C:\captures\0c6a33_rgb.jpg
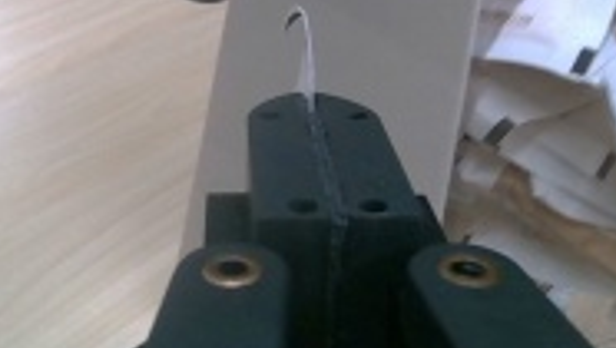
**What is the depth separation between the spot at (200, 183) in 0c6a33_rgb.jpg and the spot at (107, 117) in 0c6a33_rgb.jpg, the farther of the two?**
159 millimeters

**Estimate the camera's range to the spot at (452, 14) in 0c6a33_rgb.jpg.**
173 millimeters

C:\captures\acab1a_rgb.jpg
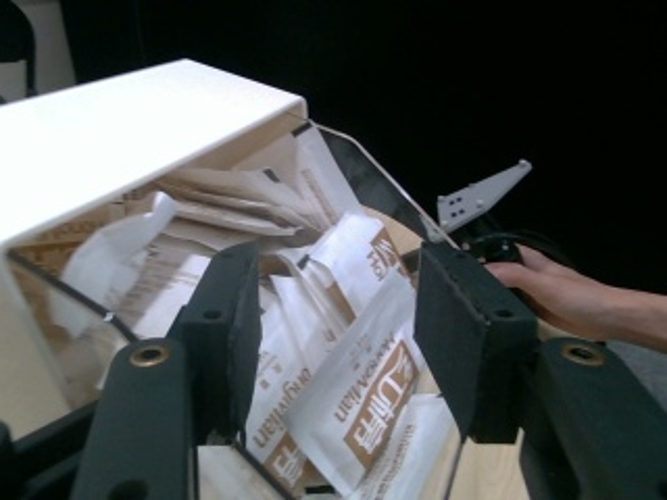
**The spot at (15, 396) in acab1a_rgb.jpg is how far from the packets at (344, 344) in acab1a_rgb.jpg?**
102 millimeters

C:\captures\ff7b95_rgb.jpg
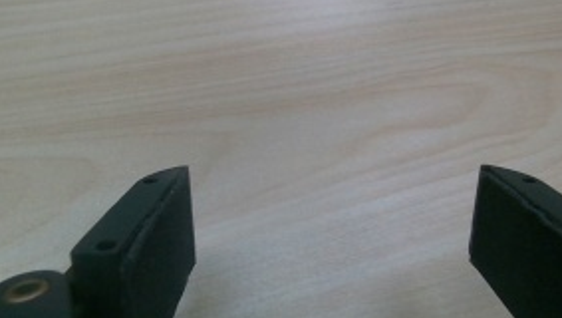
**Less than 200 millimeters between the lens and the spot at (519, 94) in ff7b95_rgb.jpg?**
yes

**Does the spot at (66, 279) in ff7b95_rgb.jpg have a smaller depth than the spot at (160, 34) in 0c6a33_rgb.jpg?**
yes

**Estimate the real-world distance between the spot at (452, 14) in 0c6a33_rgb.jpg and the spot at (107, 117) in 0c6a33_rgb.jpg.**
298 millimeters

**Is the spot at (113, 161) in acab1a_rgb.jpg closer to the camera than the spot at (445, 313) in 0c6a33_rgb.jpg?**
no

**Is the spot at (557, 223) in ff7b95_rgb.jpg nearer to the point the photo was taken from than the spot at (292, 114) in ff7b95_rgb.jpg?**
yes

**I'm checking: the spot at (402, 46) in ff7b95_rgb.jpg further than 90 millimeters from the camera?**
yes

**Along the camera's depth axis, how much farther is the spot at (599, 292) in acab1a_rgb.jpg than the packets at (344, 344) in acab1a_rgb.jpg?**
273 millimeters

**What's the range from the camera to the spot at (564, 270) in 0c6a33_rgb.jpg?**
206 millimeters

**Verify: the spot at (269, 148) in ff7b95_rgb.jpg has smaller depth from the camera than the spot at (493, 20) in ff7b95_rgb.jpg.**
yes

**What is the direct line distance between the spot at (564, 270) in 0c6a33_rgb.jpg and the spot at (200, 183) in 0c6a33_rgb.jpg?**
128 millimeters

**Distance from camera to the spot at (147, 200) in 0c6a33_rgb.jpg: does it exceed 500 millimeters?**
no

